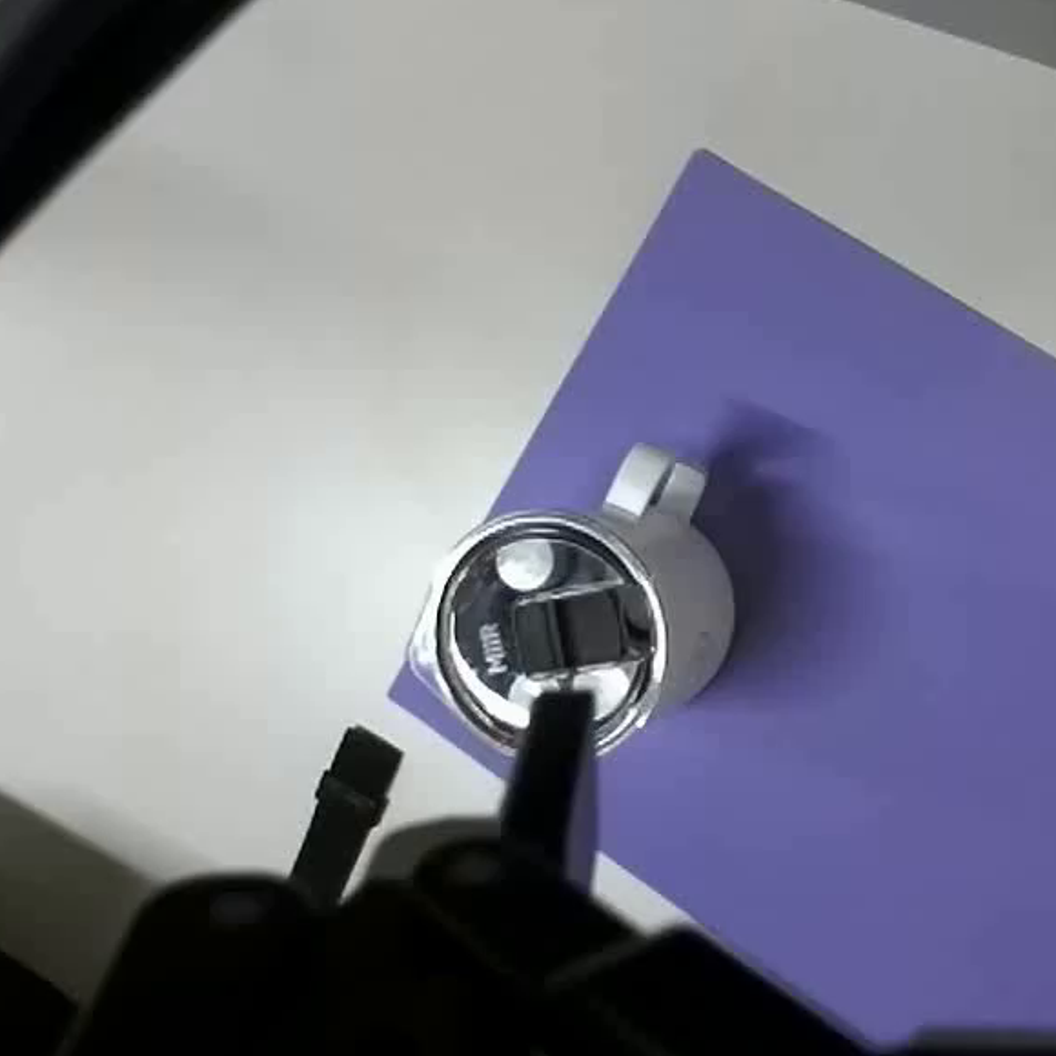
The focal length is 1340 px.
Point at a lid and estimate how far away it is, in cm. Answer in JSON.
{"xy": [507, 619], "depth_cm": 44.5}
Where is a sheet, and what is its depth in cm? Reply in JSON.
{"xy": [996, 554], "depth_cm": 50.1}
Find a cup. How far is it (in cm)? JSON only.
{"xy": [700, 614], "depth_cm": 46.8}
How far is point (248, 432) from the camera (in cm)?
57.7
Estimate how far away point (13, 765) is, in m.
0.624
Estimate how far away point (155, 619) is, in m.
0.597
